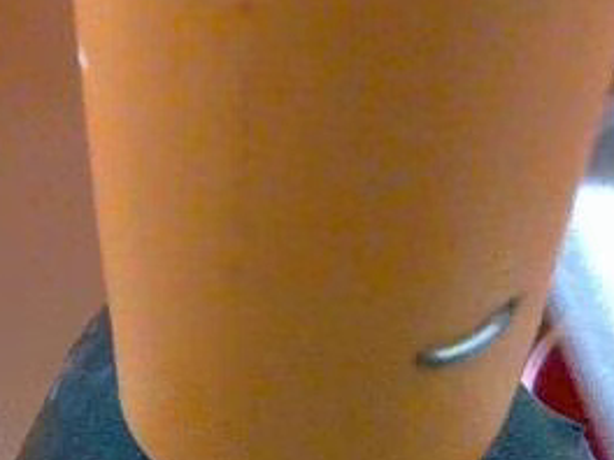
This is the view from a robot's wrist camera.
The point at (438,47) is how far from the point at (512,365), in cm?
2.1 cm
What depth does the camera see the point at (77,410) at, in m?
0.068 m
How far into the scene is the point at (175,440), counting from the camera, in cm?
5.9 cm
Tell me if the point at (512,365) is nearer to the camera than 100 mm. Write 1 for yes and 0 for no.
1
